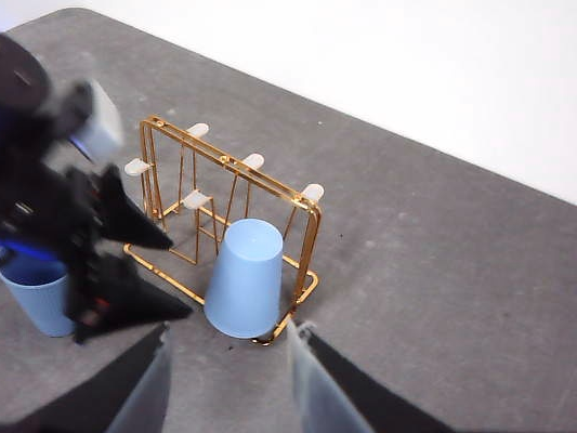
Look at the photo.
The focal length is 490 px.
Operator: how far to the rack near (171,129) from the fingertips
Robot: From the fingertips, the distance to the rack near (171,129) comes to 0.430 m.
